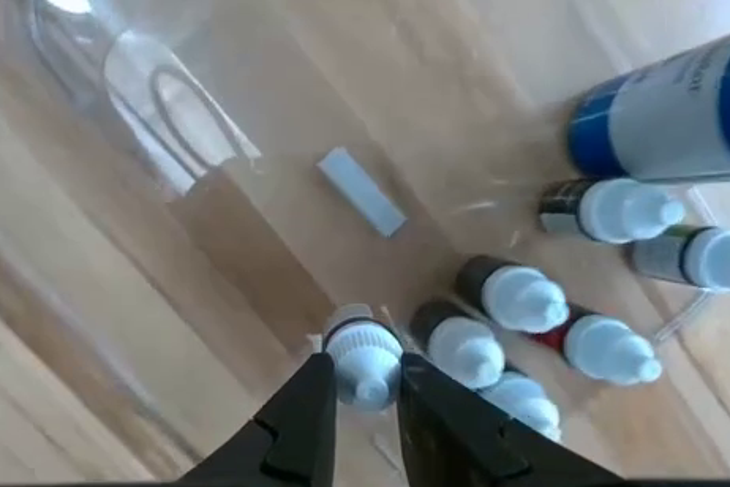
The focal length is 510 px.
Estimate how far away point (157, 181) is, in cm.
16.3
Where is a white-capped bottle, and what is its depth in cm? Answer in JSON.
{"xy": [718, 260], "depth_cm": 14.4}
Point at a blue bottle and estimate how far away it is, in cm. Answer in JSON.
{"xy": [708, 117], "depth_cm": 11.5}
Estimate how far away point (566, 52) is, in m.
0.168
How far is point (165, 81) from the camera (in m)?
0.158
